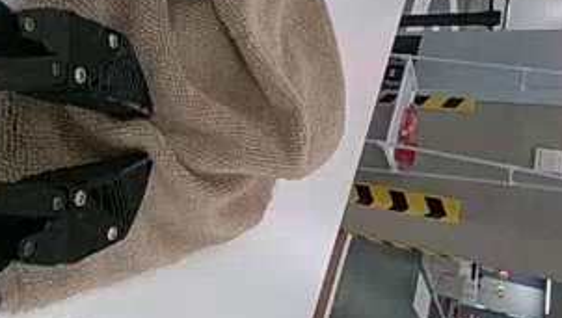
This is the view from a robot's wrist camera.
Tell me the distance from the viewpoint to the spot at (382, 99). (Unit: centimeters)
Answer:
245.4 cm.
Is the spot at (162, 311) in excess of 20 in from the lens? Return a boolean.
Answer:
False
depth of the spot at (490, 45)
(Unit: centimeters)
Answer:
236.0 cm.
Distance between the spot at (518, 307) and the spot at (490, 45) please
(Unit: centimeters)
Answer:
1074.6 cm.
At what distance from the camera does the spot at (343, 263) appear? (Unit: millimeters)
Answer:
3015 mm.
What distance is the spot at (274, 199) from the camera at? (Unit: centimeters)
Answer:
35.7 cm.
